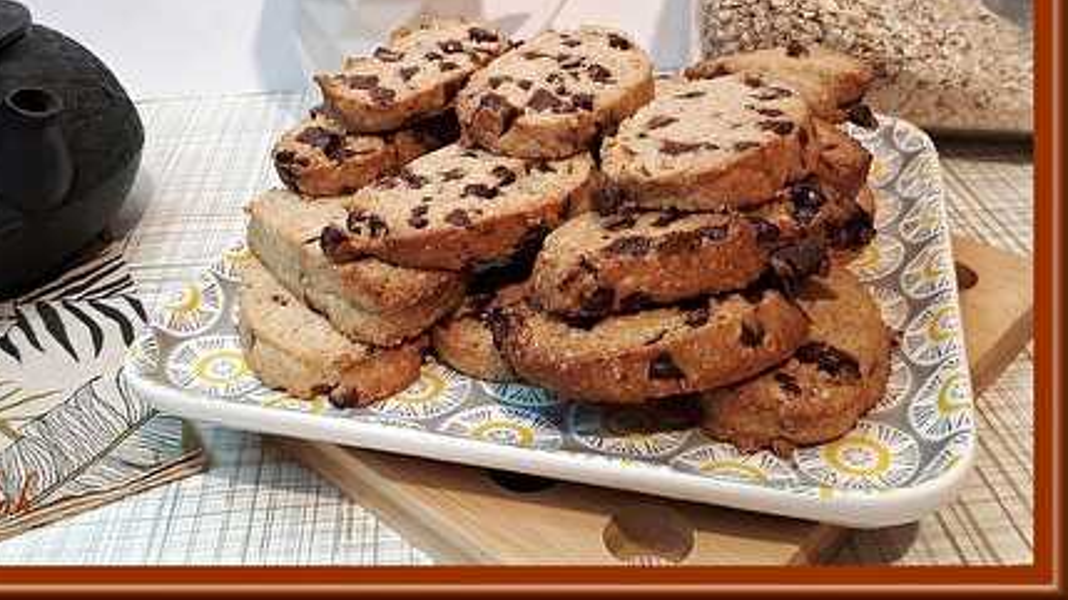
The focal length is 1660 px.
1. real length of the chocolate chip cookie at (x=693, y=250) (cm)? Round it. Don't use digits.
Nine centimetres
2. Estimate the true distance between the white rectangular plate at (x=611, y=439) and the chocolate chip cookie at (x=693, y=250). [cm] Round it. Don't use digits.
Six centimetres
